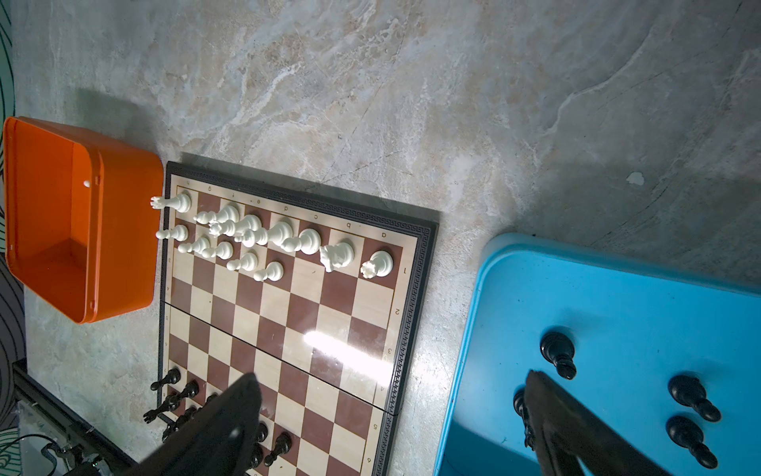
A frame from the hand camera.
Suppose someone insists the white pawn at column 178, row 232 is not closer to the camera than the small black pawn at column 556, row 346. Are they right or wrong?
right
If a tracker's offset is estimated x minus true x (rightward positive), and it put the estimate on the small black pawn at column 556, row 346 when the truth was the white pawn at column 178, row 232, is the offset negative or positive?
positive
To put the small black pawn at column 556, row 346 dead centre, is aiming the camera a bit more to the left the correct fix?
no
From the middle of the image, which direction, right or left, should a sideways sweep go so that it meets the orange tray at column 101, row 237 on its way to the border?
left
